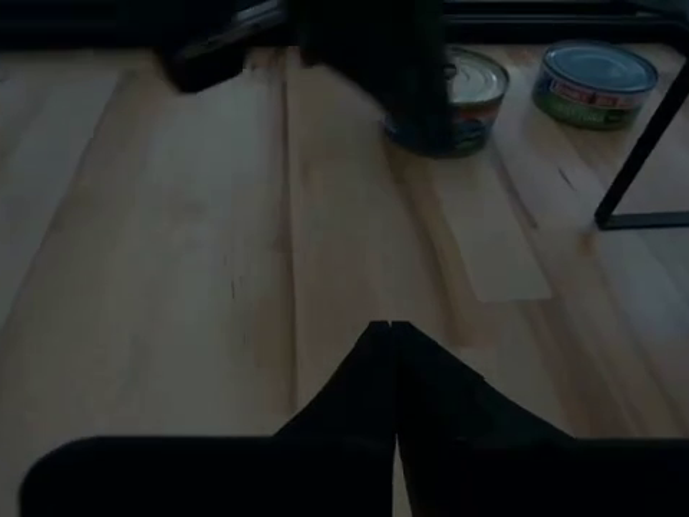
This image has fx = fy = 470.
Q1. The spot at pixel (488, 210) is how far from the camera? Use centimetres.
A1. The camera is 28.5 centimetres from the spot at pixel (488, 210).

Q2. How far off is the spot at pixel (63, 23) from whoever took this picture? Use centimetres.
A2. Looks like 41.6 centimetres.

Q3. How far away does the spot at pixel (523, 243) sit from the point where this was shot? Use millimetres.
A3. The depth is 266 millimetres.

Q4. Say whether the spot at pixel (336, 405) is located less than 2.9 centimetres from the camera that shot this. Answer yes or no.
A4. No.

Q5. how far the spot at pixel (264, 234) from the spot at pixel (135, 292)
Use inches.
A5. Around 2.9 inches.

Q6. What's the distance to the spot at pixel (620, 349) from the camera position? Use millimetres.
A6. Its depth is about 219 millimetres.

